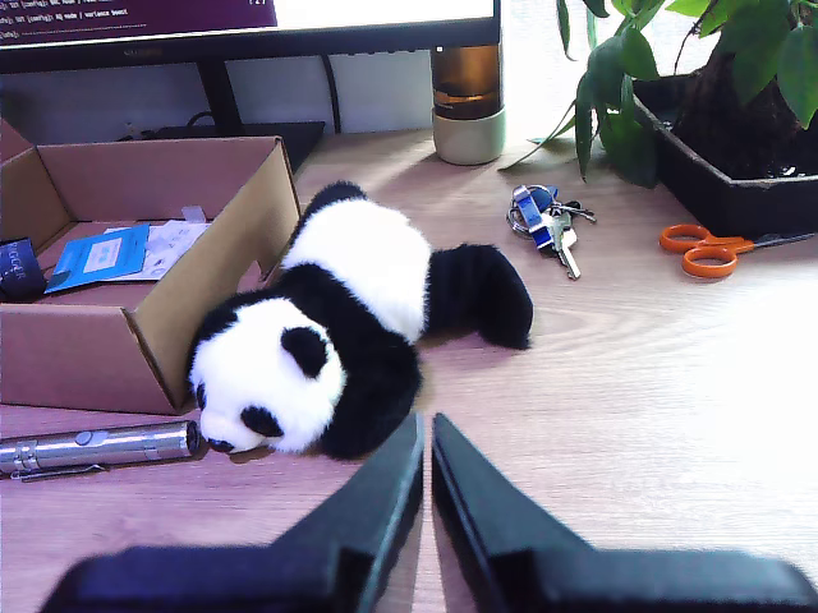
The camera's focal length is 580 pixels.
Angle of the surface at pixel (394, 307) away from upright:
23°
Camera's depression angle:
38°
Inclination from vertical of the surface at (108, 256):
88°
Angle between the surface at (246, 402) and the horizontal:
69°
